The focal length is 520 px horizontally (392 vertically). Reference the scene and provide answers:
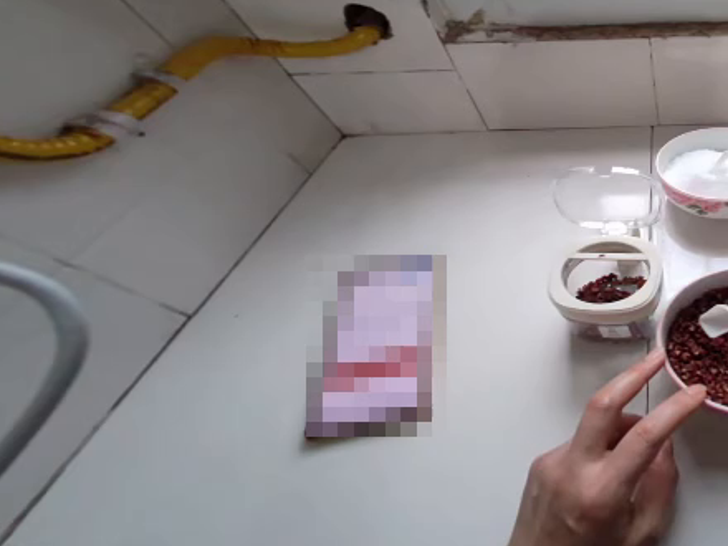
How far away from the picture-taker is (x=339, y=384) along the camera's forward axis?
1.718ft

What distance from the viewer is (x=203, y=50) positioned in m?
0.516

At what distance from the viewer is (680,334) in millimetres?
342

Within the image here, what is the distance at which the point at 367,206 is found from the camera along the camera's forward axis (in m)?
0.600

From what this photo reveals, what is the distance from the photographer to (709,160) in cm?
38.6

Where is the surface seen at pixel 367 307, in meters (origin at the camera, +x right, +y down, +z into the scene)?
(0.002, 0.036, 0.497)

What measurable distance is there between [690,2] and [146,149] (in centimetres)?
45.3

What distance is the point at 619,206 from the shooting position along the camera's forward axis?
0.466 meters

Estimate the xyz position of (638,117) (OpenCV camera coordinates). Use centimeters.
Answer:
(24.8, -20.5, 50.5)

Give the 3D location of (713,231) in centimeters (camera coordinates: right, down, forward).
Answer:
(28.4, -2.7, 42.9)

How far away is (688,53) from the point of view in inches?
15.58

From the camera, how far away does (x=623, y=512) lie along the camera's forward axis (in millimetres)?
283

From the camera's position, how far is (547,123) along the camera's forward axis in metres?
0.566
